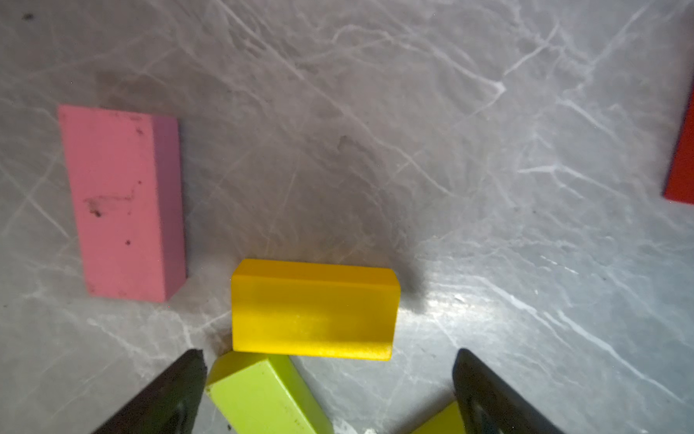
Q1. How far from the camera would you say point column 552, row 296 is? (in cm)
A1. 11.7

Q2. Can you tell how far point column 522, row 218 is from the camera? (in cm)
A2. 10.6

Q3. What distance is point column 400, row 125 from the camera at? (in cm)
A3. 9.4

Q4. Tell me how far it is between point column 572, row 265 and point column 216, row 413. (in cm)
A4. 17.1

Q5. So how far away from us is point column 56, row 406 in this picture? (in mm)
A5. 117

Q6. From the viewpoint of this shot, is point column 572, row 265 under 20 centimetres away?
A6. yes

